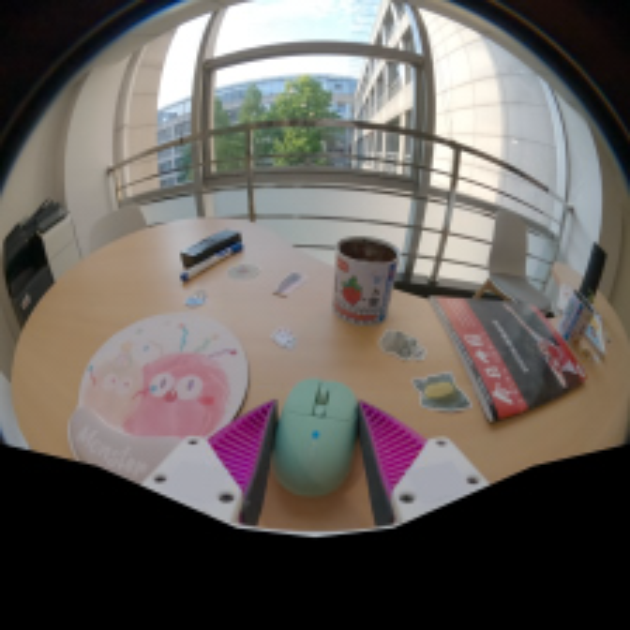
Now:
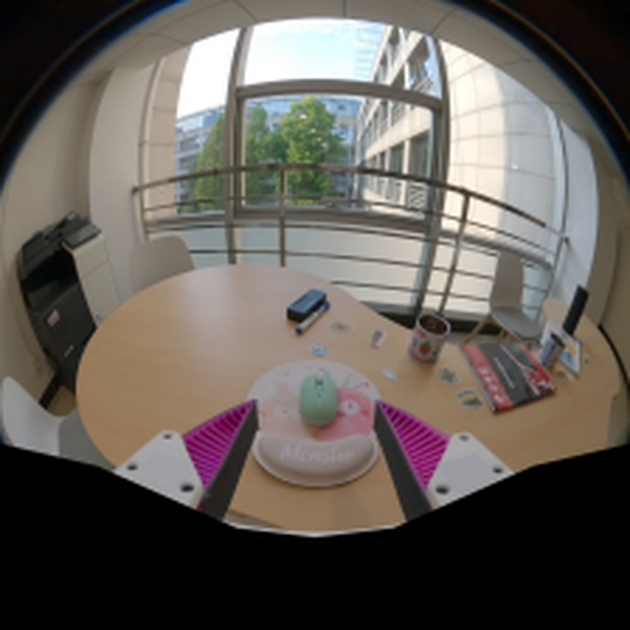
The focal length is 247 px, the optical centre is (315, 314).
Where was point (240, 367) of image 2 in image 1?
[106, 324]
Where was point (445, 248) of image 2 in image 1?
[436, 207]
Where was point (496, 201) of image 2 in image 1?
[490, 156]
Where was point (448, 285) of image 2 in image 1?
[441, 248]
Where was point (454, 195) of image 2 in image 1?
[442, 148]
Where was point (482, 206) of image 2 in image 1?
[475, 162]
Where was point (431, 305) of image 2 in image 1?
[422, 270]
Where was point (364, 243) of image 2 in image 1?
[341, 201]
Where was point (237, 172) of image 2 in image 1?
[206, 139]
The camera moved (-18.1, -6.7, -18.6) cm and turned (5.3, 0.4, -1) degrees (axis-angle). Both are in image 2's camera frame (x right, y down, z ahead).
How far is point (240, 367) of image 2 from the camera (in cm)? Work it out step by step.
Same point in image 1: (106, 324)
Lens distortion: too large to triangulate
Depth: about 45.9 cm
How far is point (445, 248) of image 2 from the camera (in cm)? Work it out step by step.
Same point in image 1: (436, 207)
Lens distortion: too large to triangulate
Depth: about 163.8 cm
